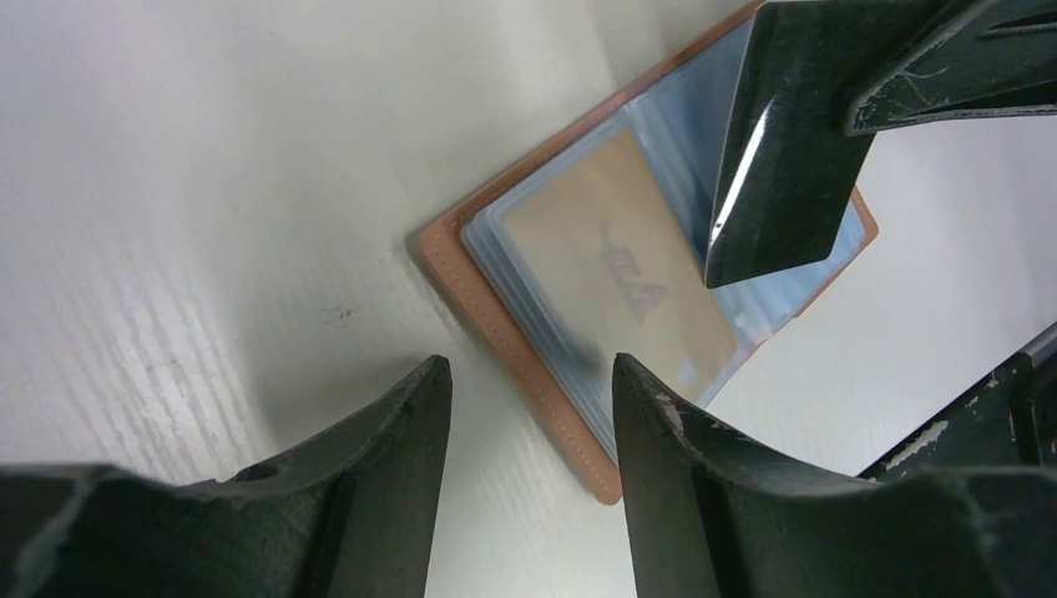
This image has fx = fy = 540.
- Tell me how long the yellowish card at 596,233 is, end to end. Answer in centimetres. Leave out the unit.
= 8.3
